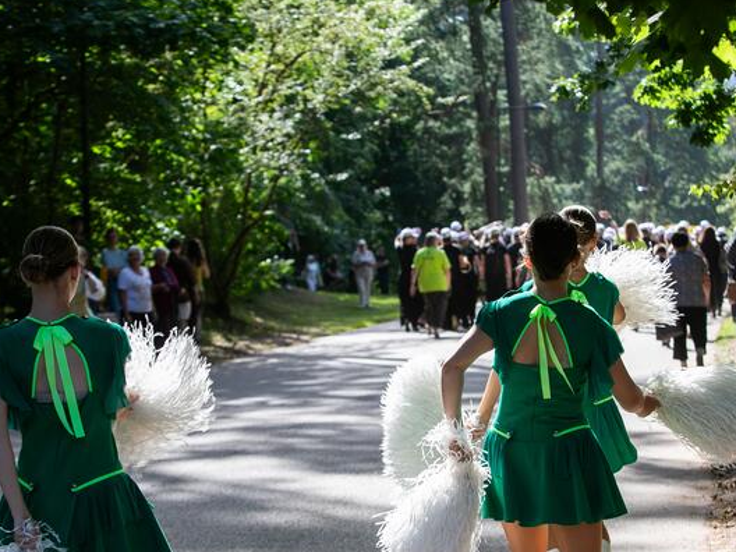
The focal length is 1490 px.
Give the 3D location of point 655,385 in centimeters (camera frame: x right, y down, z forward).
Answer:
(115, 44, 598)

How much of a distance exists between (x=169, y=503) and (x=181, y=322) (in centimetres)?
1339

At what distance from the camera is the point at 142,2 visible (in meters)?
19.8

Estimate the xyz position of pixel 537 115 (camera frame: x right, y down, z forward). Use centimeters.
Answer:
(803, -763, 7070)

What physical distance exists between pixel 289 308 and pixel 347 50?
318 inches

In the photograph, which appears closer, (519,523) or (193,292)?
(519,523)

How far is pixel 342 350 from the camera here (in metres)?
23.7

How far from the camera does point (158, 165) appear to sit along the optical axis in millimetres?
24154

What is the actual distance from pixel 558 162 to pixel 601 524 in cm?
6968

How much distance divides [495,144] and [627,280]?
1863 inches

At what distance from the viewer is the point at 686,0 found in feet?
14.6

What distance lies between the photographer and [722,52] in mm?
6189

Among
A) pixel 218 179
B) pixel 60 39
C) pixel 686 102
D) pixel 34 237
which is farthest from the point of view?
pixel 218 179

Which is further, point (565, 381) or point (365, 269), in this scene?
point (365, 269)

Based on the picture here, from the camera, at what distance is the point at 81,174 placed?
22334 mm

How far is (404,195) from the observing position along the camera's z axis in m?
56.7

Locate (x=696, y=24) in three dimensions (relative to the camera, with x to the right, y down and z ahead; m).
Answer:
(0.97, -0.74, 4.41)

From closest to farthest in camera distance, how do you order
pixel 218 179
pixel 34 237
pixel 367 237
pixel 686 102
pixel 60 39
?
pixel 34 237
pixel 686 102
pixel 60 39
pixel 218 179
pixel 367 237

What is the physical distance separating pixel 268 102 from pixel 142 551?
81.1ft

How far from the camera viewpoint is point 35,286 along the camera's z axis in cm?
476

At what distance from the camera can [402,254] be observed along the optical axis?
91.6ft

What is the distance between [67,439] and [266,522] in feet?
14.0
